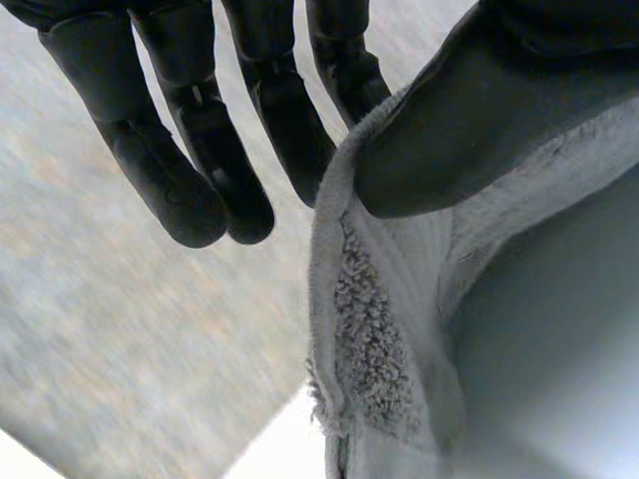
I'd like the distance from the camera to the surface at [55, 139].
545 mm
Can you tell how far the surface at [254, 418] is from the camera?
592 mm
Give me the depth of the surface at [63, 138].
547 mm
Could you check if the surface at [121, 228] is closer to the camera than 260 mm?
No
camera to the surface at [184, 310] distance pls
575 mm
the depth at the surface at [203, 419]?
577 mm
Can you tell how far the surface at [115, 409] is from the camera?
553 mm
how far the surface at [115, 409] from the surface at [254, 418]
181 mm
